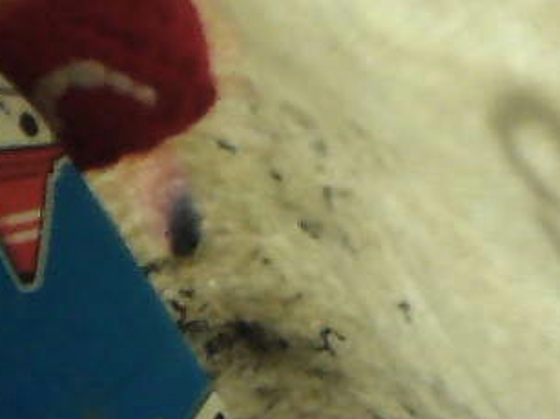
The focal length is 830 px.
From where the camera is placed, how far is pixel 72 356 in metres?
0.105

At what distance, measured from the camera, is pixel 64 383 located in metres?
0.104

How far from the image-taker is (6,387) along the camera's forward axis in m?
0.099

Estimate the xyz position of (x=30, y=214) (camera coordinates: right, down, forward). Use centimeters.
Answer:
(-3.0, 0.1, 10.1)

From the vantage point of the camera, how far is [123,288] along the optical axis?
0.111 m

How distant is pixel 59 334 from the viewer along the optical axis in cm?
10.4

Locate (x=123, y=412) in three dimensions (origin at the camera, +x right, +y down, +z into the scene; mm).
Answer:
(-21, 28, 110)

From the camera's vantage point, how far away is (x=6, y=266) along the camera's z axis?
9.8cm

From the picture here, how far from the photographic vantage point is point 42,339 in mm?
102

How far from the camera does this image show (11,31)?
10.9 cm

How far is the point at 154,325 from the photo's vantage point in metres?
0.114

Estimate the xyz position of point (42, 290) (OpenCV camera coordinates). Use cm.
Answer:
(-2.9, 1.0, 10.2)
